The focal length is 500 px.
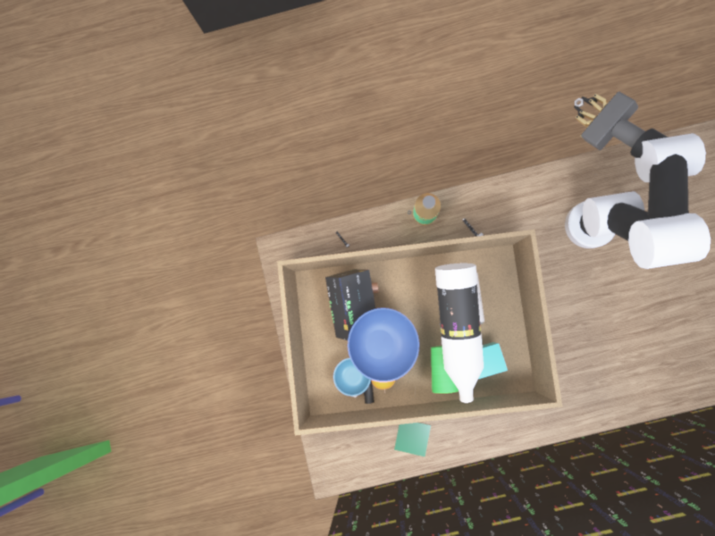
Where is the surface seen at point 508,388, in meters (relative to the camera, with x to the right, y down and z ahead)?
(0.385, 0.307, 1.267)

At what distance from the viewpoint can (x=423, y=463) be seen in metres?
1.26

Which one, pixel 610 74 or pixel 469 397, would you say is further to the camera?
pixel 610 74

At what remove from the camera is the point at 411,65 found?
204.0 cm

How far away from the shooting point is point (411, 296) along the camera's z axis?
1.30 m

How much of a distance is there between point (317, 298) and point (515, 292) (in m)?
0.52

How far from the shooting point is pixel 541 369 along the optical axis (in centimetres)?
118.5

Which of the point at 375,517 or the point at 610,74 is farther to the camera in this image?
the point at 610,74

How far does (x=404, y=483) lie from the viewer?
1615mm

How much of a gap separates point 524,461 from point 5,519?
199.4cm

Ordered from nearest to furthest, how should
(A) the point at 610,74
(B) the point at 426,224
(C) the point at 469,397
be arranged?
1. (C) the point at 469,397
2. (B) the point at 426,224
3. (A) the point at 610,74

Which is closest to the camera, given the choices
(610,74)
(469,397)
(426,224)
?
(469,397)

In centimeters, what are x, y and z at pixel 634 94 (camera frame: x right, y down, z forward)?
(110.0, -69.1, 197.2)

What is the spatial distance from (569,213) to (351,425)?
77.0 centimetres

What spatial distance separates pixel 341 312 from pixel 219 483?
1.15 m

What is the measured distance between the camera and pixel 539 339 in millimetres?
1170

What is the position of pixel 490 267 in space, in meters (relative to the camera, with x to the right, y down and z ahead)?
(0.348, -0.001, 1.299)

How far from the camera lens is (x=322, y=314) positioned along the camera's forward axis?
131.4 centimetres

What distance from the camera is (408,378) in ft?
4.21

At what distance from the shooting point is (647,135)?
3.624 ft

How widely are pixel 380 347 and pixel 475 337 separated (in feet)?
0.79

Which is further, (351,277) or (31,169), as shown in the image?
(31,169)

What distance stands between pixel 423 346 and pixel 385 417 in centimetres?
22.6
